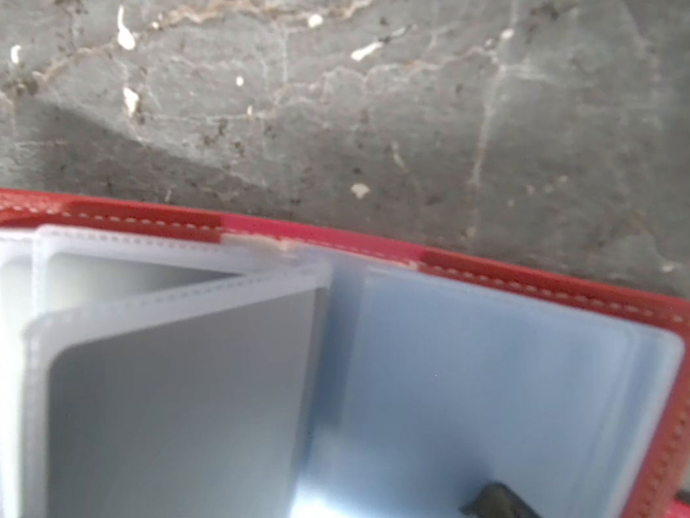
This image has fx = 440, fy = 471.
For this image, determine the depth of point (651, 180).
Answer:
About 9.2cm.
How far off is point (368, 475) from whoever took this picture?
Answer:
About 9.9cm.
What depth would a depth sensor at the camera report for point (524, 261)?
Answer:
About 9.7cm.
How far would I have to move to get from point (74, 57) to point (616, 179) in a straight line?
Answer:
About 11.7cm.
Give me the depth of point (627, 339).
Answer:
About 8.9cm.
